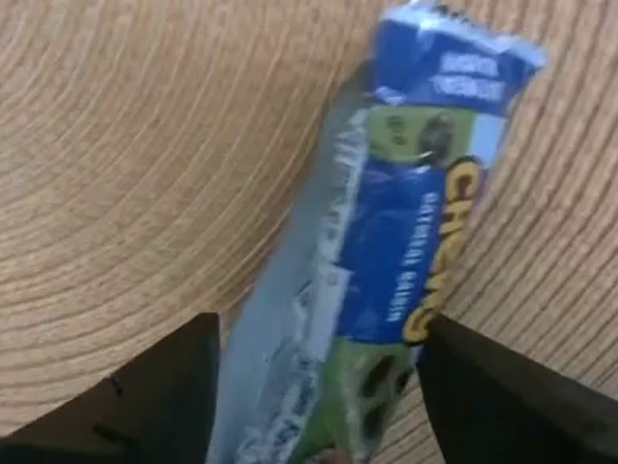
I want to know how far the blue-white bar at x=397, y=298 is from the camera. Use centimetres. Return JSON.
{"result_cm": 8.0}
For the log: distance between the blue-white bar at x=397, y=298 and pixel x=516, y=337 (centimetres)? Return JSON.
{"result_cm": 5.0}
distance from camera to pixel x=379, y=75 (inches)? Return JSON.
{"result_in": 2.9}
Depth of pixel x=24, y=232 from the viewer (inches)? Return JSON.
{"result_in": 3.7}
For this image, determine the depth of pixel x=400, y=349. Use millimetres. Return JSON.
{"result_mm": 84}
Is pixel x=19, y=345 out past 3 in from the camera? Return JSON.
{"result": true}
